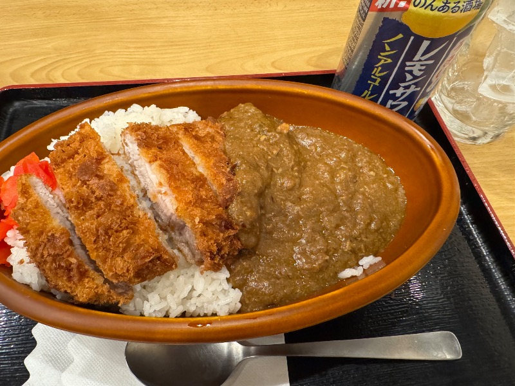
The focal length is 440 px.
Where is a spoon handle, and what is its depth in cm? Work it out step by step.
Pixel: (373, 347)
Edge pixels: (246, 349), (460, 347)
Apparent size = √((460 − 246)² + (349 − 347)²) = 214 px
True size ≈ 11.8 cm
Distance from the camera = focal length × true size / apparent size = 440 × 11.8 / 214 = 24.3 cm
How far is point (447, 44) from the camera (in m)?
0.266
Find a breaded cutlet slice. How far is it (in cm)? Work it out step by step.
Pixel: (109, 211)
Edge pixels: (66, 139), (149, 278)
Apparent size = √((149 − 66)² + (278 − 139)²) = 162 px
True size ≈ 8.6 cm
Distance from the camera = focal length × true size / apparent size = 440 × 8.6 / 162 = 23.4 cm
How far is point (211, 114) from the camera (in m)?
0.315
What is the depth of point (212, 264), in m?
0.242
